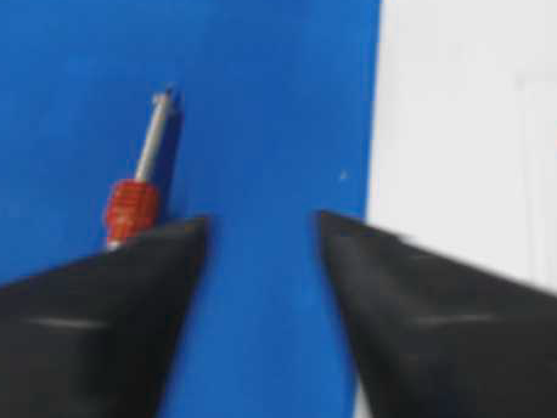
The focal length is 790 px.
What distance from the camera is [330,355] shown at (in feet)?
1.210

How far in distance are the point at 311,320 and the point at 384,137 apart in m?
0.123

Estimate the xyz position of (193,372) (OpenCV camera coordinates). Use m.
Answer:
(-0.039, 0.075, 0.365)

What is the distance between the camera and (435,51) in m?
0.488

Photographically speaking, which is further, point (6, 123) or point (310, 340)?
point (6, 123)

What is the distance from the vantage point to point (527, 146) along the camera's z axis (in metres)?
0.425

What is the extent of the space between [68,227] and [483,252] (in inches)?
8.45

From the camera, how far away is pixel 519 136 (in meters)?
0.443

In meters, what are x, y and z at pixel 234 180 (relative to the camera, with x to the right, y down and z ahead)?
(-0.024, -0.016, 0.432)

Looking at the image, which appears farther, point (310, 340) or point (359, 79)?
point (359, 79)

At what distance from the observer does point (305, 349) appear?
1.216 feet

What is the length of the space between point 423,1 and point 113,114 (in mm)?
215

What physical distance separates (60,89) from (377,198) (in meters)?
0.204

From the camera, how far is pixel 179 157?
0.443 metres

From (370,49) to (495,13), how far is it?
88 millimetres

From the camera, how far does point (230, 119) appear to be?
0.459m

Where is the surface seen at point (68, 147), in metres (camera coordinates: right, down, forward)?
(-0.119, -0.035, 0.449)

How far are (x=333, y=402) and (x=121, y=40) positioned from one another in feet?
0.900

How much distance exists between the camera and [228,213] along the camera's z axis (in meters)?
0.419

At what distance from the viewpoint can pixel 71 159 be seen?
44.3 centimetres

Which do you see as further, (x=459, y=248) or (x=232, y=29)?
(x=232, y=29)
